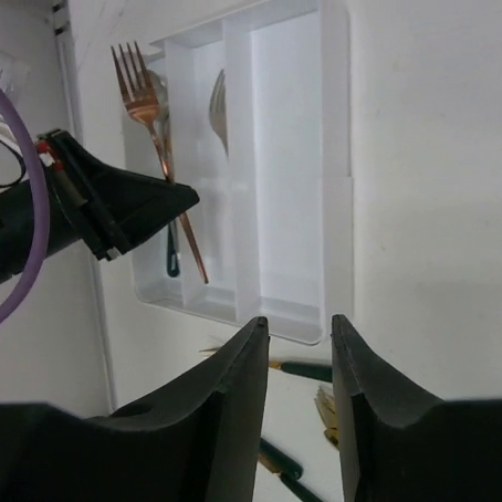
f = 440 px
(1) Which has fewer pixel columns between it and the image's left edge: the copper fork at (139, 96) or the silver fork at (218, 100)? Return JSON.
Solution: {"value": "the copper fork"}
(2) If I widen the canvas only on the side opposite where the silver fork at (218, 100) lies relative to the gripper, do I extend the left or right edge? Return JSON.
Solution: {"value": "right"}
(3) If the copper fork at (139, 96) were pushed directly toward the centre of the photo, which way would it move in the image, left or right? Return JSON.
Solution: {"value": "right"}
